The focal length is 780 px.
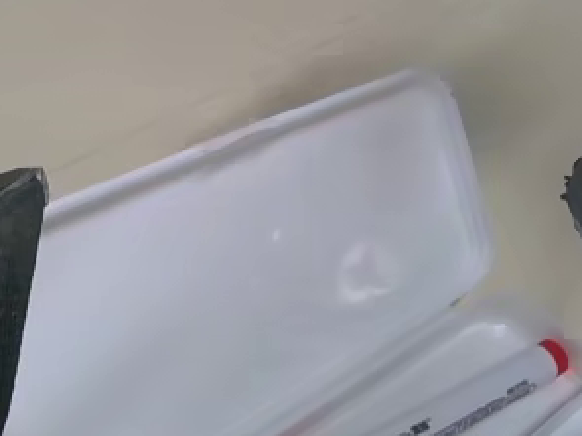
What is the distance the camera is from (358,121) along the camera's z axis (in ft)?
0.983

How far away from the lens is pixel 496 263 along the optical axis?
36.5 centimetres

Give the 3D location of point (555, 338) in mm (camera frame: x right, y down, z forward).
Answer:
(108, 48, 335)

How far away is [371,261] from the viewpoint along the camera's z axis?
31.3 centimetres

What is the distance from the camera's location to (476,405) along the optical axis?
0.303 meters

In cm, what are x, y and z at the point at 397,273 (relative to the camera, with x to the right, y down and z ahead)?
(4.2, 2.1, 32.0)

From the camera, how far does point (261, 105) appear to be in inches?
16.59

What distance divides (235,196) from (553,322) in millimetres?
156

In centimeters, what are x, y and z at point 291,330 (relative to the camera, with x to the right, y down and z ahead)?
(0.0, 4.0, 29.1)

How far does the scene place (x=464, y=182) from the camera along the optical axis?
331mm

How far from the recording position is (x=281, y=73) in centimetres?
44.6

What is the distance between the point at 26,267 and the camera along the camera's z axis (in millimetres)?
95

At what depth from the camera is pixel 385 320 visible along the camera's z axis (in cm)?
31.6

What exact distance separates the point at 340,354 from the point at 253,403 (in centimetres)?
4.0

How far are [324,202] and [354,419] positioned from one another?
7.8 cm

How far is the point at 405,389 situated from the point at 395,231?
60 millimetres
